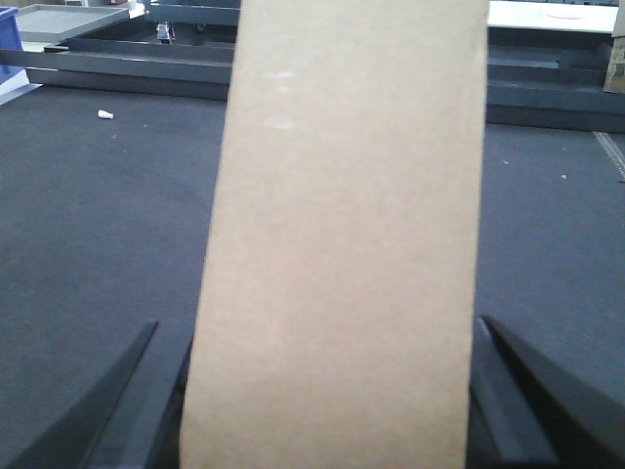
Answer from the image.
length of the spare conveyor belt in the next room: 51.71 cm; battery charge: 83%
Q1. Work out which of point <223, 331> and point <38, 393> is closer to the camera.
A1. point <223, 331>

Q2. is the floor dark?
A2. yes, it's dark grey

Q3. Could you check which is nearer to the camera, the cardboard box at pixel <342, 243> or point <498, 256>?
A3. cardboard box at pixel <342, 243>

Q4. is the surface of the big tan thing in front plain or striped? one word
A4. plain

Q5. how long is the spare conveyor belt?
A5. the spare conveyor belt is 51.71 cm long.

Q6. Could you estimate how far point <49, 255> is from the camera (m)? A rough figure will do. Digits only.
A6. 0.64

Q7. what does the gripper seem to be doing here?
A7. it seems to be holding or picking up a tan, cardboard-like object.

